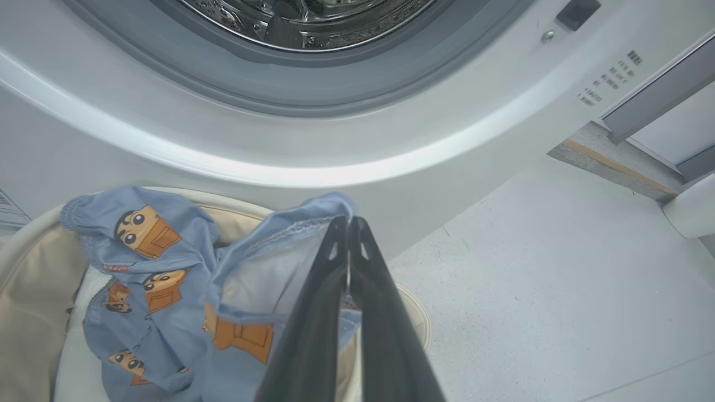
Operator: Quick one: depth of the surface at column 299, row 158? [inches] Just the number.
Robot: 11.2
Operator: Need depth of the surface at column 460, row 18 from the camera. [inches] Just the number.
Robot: 7.2
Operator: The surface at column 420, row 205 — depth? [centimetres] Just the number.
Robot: 34.5
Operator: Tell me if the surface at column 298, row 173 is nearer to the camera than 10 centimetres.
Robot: no
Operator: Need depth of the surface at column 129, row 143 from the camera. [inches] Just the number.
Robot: 9.3
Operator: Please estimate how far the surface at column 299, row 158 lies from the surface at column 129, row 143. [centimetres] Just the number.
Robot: 14.9
